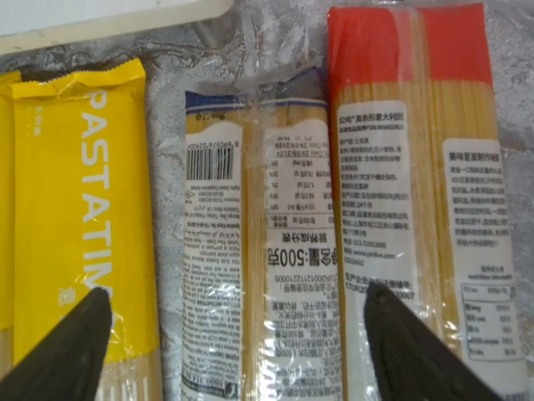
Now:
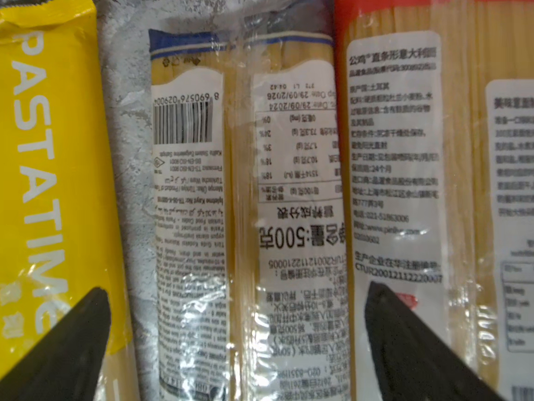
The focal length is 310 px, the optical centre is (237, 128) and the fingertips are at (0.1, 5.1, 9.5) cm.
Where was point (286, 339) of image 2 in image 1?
[288, 342]
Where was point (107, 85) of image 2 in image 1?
[149, 132]
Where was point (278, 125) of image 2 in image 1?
[284, 168]
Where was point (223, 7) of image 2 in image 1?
[242, 74]
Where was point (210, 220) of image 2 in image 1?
[229, 242]
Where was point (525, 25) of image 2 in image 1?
[472, 98]
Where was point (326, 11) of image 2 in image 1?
[321, 82]
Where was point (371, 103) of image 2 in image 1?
[355, 153]
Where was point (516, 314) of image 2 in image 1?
[475, 328]
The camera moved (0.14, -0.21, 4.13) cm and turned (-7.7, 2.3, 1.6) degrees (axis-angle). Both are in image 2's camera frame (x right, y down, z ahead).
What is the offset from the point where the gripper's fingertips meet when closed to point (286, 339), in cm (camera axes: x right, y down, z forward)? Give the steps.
In image 1: (288, 342)
Lens distortion: small
Corrected for the turn = (288, 342) rotated by (7.7, -2.3, -1.6) degrees = (277, 283)
Parallax in y = 283 − 339 = -56 px
Pixels from centre = 283 − 128 = 155 px
Depth = (focal length × move down − pixels from centre × move ahead) / parallax = (310 × (-0.21) − 155 × 4.13) / (-56) = (-65.1 − 640.15) / (-56) = -705.25 / (-56) = 12.6 cm
Right of the camera ≈ 2.0 cm
Down from the camera ≈ 8.0 cm
From the fingertips = (right, down, depth) − fingertips = (2.0, 8.0, 12.6) − (0.1, 5.1, 9.5) = (1.9, 2.9, 3.1) cm
If I closed now, would that point be between the fingertips? no
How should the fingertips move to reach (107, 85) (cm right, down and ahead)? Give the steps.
In image 1: (149, 132)
Lens distortion: small
Corrected for the turn = (149, 132) rotated by (7.7, -2.3, -1.6) degrees = (134, 93)
Parallax in x = 134 − 107 = 27 px
Pixels from centre = 134 − 237 = -103 px
Depth = (focal length × move right − pixels from centre × move ahead) / parallax = (310 × 0.14 − (-103) × 4.13) / 27 = (43.4 − (-425.39)) / 27 = 468.79 / 27 = 17.4 cm
Right of the camera ≈ -7.2 cm
Down from the camera ≈ -2.2 cm
From the fingertips = (right, down, depth) − fingertips = (-7.2, -2.2, 17.4) − (0.1, 5.1, 9.5) = (-7.3, -7.3, 7.9) cm
If I closed now, would that point be between the fingertips? no
